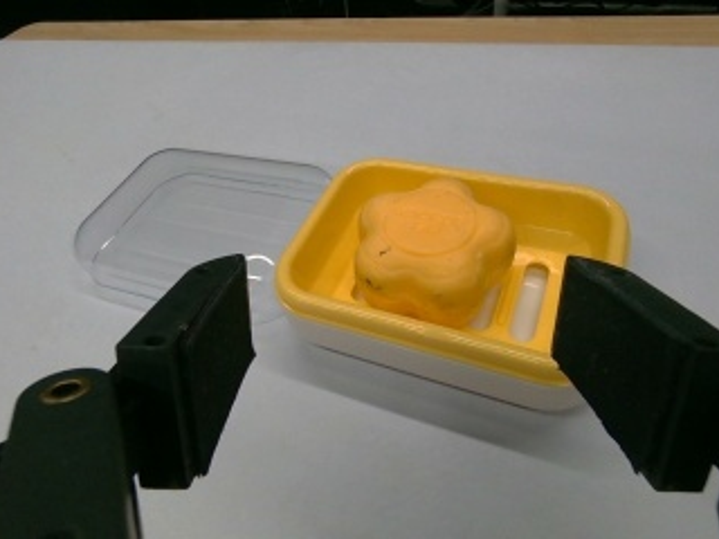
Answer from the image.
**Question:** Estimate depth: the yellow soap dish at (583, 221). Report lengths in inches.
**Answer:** About 8.1 inches.

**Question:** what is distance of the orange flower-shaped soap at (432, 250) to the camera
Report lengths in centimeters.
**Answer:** About 18.0 centimeters.

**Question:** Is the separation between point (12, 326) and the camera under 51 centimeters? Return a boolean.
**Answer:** True

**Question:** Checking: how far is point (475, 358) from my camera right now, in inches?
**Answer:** About 6.5 inches.

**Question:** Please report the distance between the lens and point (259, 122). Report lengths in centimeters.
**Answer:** About 34.4 centimeters.

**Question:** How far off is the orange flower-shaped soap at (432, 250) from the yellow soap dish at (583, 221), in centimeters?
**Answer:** About 7.4 centimeters.

